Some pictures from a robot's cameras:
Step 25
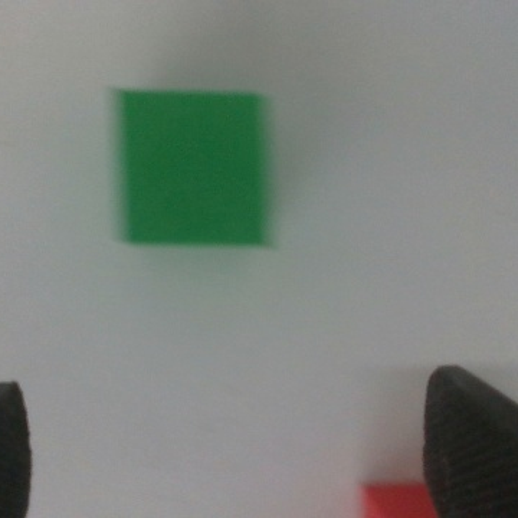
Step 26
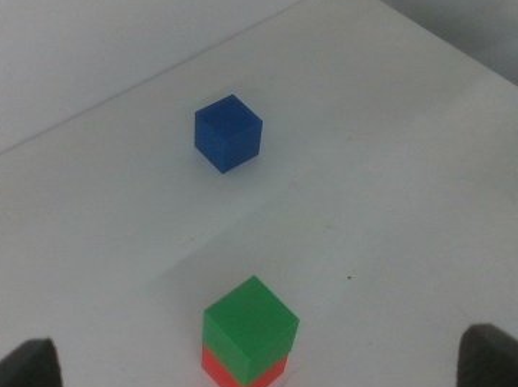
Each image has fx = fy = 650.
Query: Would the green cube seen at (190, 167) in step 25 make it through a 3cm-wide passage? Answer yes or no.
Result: no
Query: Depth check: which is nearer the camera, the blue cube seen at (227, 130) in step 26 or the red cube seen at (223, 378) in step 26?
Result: the red cube
